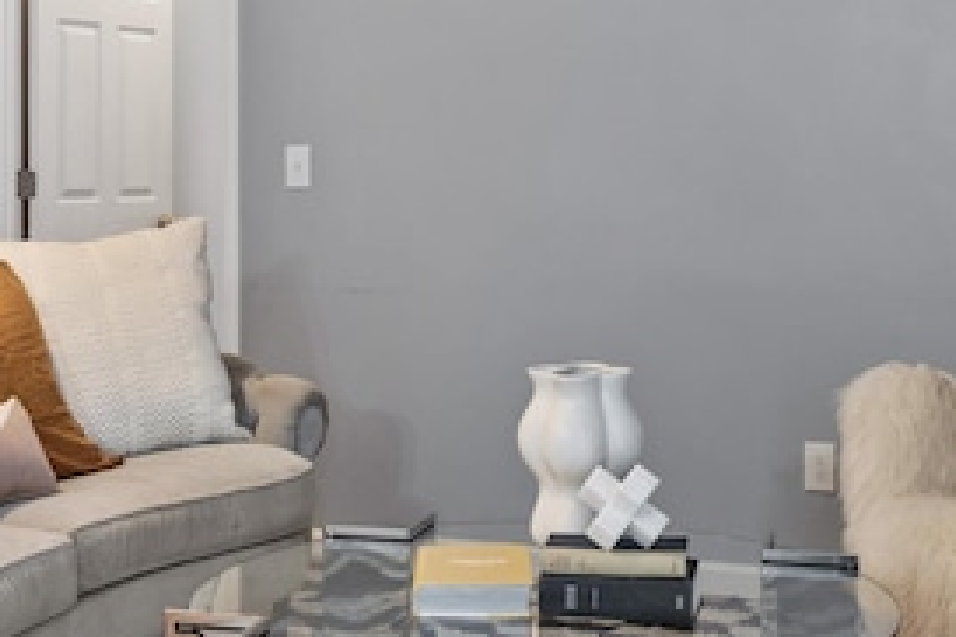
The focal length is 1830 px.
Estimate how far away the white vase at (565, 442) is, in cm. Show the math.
Endpoints: (545, 363), (544, 543)
Physical size ≈ 30.1 cm
Size in the image = √((545 - 544)² + (543 - 363)²) = 180 px
Distance from the camera = focal length · physical size / size in the image = 1830 · 30.1 / 180 = 306.0 cm
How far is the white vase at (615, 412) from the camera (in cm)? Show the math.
Endpoints: (603, 362), (623, 474)
Physical size ≈ 19.2 cm
Size in the image = √((623 - 603)² + (474 - 362)²) = 114 px
Distance from the camera = focal length · physical size / size in the image = 1830 · 19.2 / 114 = 308.2 cm
